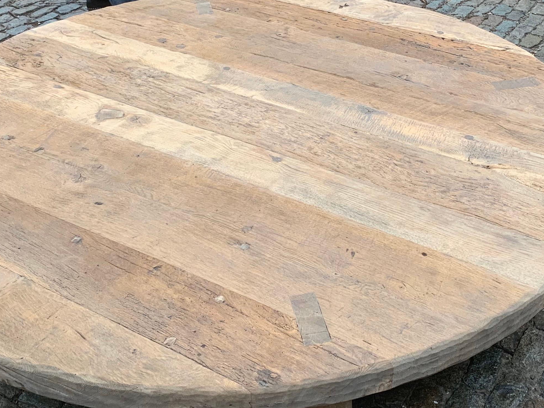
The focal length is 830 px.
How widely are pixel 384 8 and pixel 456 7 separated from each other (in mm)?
1786

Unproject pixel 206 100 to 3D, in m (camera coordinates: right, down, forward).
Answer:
(-0.21, -0.34, 2.66)

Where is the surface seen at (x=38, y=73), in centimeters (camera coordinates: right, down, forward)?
(-79, -45, 284)

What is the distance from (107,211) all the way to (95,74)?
0.81 metres

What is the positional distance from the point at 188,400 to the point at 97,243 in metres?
0.52

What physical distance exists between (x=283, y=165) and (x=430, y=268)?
0.58m

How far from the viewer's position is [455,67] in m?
2.81

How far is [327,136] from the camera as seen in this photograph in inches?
96.5

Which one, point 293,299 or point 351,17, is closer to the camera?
point 293,299

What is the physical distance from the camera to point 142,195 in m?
2.24

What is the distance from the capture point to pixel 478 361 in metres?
2.61

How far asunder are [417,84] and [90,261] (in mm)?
1265

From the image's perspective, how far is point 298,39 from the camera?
3.06 metres

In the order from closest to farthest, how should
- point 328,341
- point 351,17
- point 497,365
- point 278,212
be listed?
1. point 328,341
2. point 278,212
3. point 497,365
4. point 351,17

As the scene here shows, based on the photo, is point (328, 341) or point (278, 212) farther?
point (278, 212)

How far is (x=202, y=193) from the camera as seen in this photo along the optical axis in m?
2.23

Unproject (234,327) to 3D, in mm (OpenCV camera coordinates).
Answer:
(-81, 268, 1832)

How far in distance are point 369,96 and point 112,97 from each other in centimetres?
83

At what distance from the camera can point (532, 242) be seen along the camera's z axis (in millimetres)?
2011

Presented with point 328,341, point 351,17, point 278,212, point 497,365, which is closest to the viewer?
point 328,341

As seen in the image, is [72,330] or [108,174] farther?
[108,174]

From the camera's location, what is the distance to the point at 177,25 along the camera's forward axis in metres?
3.19

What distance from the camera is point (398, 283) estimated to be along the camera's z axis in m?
1.91
